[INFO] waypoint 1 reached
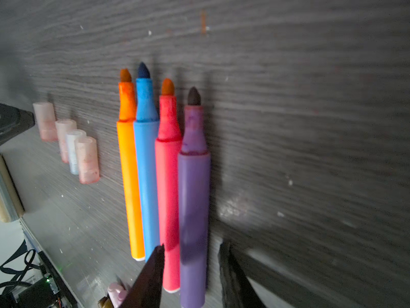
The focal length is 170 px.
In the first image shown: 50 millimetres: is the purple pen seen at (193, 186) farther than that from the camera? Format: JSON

{"estimate": true}

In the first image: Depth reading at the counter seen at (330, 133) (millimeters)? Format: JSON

{"estimate_mm": 59}

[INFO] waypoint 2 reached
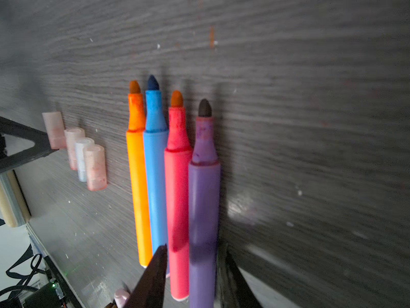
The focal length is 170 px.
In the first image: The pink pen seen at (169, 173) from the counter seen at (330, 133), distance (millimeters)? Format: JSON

{"estimate_mm": 66}

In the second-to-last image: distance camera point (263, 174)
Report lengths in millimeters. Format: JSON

{"estimate_mm": 74}

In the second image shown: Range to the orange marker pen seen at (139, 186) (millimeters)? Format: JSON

{"estimate_mm": 104}

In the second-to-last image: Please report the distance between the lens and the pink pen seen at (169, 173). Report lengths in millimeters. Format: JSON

{"estimate_mm": 85}

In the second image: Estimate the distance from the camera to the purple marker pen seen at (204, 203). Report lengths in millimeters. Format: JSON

{"estimate_mm": 81}

